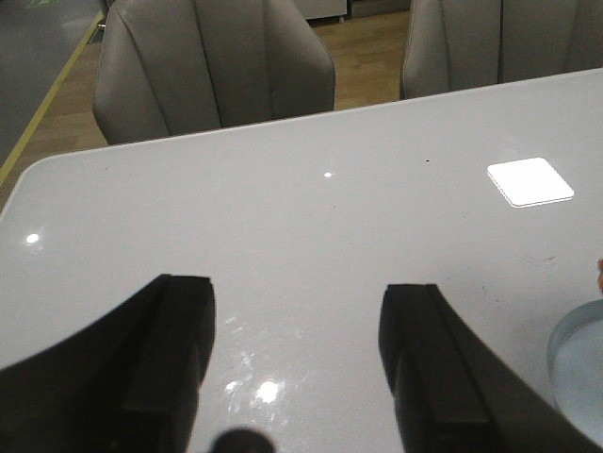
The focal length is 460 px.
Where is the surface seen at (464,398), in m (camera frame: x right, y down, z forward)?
(0.027, 0.032, 0.077)

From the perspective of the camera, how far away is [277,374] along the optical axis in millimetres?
449

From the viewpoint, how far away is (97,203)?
0.688m

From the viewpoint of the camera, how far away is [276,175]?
699 millimetres

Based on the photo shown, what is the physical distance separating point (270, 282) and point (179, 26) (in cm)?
70.0

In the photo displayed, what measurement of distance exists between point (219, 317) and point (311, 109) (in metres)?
0.631

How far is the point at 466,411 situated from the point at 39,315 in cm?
57.4

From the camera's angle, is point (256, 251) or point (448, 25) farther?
point (448, 25)

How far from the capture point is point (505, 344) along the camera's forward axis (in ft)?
1.470

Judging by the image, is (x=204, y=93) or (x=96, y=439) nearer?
(x=96, y=439)

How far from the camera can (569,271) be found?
0.509 m

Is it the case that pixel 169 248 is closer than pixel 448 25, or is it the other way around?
pixel 169 248

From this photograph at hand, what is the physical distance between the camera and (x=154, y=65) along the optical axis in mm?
992

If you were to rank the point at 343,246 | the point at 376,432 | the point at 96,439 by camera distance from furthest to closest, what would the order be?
the point at 343,246, the point at 376,432, the point at 96,439

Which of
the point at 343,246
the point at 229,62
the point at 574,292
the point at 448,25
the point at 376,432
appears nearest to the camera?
the point at 376,432

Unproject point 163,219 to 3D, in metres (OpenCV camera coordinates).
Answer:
(-0.194, 0.019, 0.646)

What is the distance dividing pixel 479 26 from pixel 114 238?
0.811m

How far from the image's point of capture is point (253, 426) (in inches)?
16.25

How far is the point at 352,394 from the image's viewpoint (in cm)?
42.7

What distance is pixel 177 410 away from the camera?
0.265 feet

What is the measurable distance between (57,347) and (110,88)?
95.8cm

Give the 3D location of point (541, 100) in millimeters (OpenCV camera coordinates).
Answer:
(404, -178, 789)

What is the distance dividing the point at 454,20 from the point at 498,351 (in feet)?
2.361
